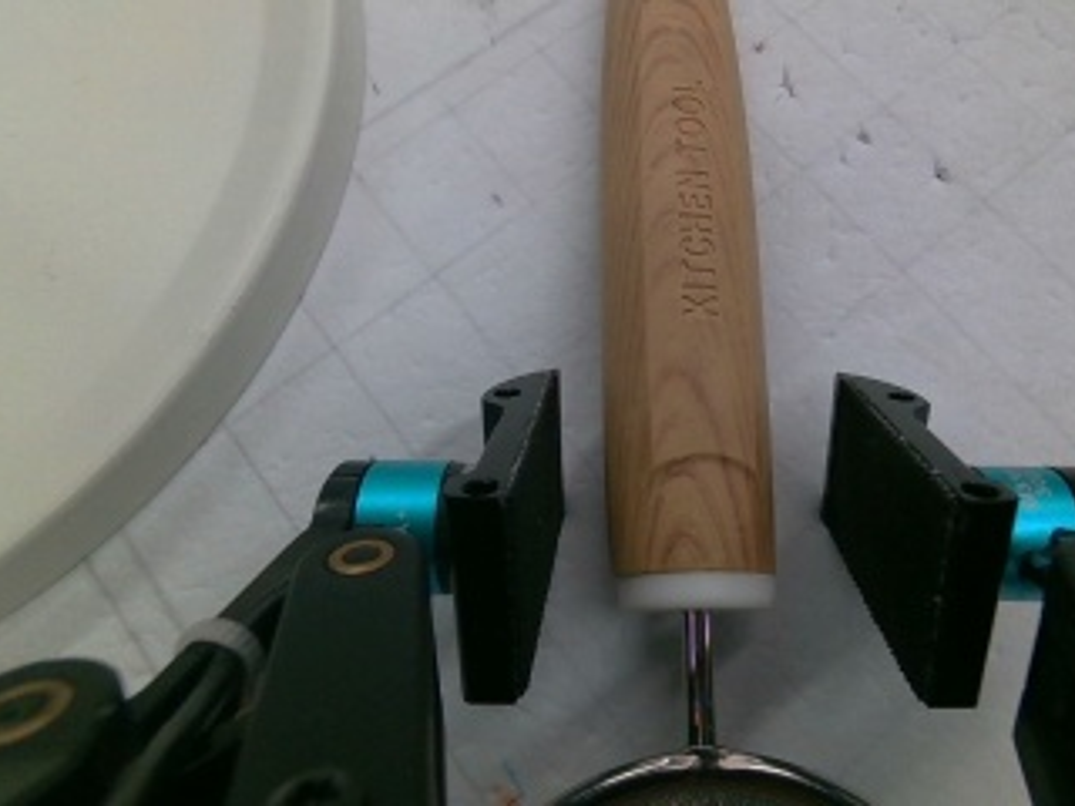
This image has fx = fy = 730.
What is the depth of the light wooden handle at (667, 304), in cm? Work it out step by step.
True size ≈ 1.9 cm
Edges: (605, 307), (759, 301)
Size in pixels = √((759 − 605)² + (307 − 301)²) = 154 px
Depth = focal length × true size / size in pixels = 730 × 1.9 / 154 = 9.0 cm
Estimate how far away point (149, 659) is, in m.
0.102
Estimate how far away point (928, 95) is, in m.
0.129
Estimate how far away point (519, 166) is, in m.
0.124
